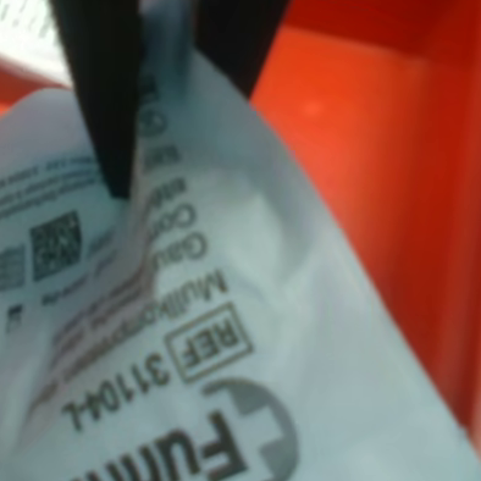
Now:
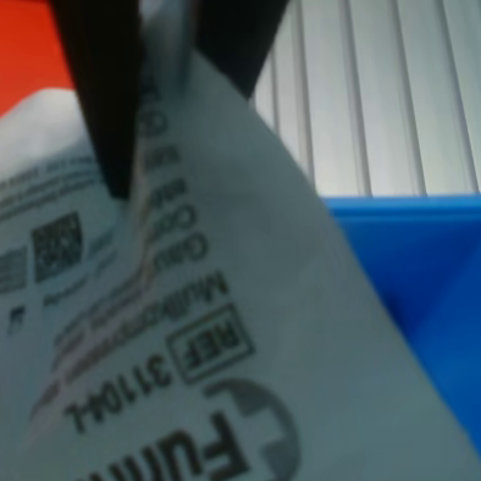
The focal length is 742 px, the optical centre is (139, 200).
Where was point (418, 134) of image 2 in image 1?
out of view
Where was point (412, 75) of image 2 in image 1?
out of view
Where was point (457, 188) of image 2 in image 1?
out of view
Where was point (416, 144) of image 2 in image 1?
out of view
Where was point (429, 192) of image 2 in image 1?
out of view
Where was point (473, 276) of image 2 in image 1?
out of view
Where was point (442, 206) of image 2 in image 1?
out of view
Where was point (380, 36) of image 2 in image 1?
out of view
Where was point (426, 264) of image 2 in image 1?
out of view
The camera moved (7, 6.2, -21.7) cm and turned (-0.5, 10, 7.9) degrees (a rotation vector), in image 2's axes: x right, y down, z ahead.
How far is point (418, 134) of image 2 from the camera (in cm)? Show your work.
Match in image 1: out of view, so can't triangulate
Estimated depth ≈ 54.8 cm
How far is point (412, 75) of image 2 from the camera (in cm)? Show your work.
Match in image 1: out of view, so can't triangulate
Estimated depth ≈ 57.2 cm
